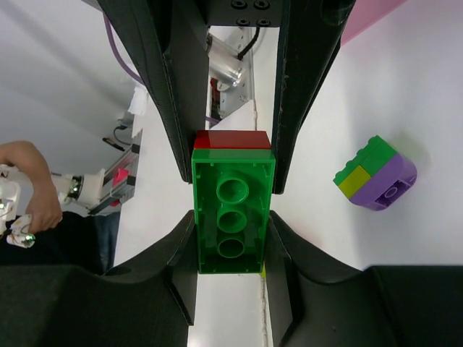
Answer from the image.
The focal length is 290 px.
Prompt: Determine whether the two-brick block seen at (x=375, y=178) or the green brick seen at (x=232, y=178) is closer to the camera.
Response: The green brick.

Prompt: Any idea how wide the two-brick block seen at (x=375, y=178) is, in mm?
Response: 61 mm.

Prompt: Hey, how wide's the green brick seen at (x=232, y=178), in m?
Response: 0.031 m.

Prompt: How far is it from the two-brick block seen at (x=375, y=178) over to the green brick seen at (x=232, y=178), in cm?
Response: 20.4 cm.

